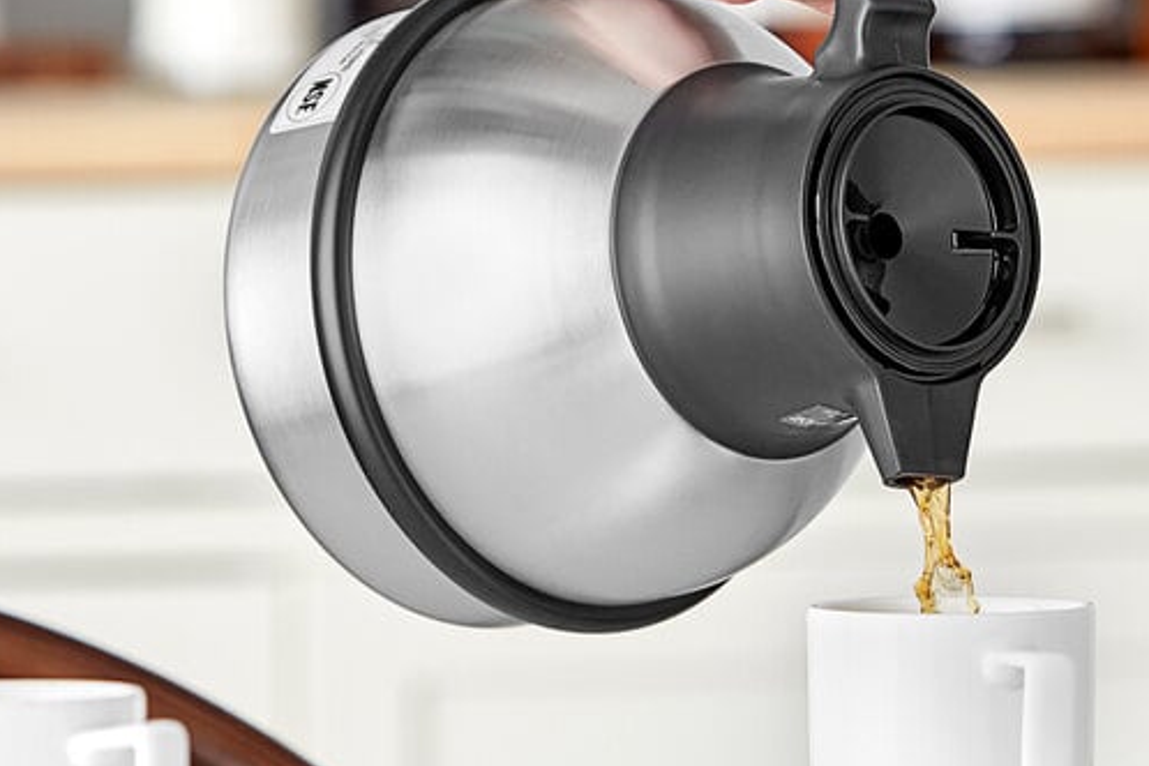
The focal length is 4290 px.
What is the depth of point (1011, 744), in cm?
108.5
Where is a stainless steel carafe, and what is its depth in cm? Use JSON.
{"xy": [614, 275], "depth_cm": 106.8}
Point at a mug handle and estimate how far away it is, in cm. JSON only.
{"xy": [1037, 762], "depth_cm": 108.2}
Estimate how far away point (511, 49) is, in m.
1.133
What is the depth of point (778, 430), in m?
1.068
